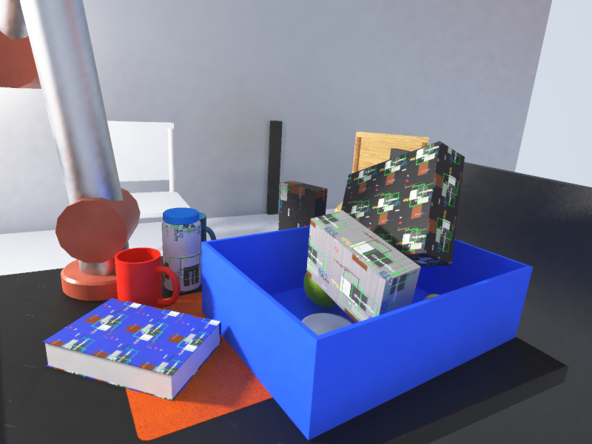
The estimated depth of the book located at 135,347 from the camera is 50 centimeters.
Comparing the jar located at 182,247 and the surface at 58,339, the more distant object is the jar located at 182,247.
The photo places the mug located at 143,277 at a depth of 60 centimeters.
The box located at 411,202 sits 59 centimeters from the camera.
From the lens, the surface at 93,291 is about 66 centimeters away.
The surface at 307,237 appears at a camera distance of 73 centimeters.
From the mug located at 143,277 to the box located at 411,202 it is 41 centimeters.
